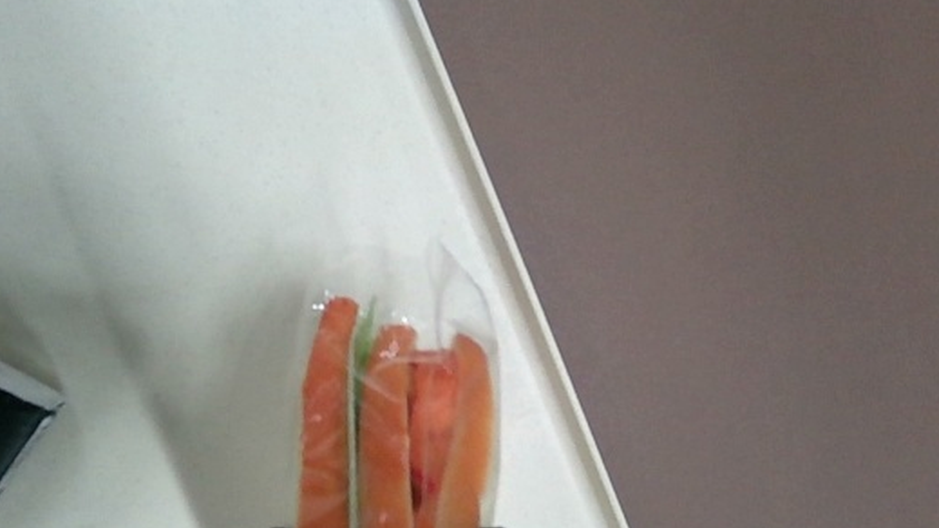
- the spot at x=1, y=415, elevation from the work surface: 1.1 inches
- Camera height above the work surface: 10.3 inches
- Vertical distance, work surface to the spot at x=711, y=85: 0.0 inches
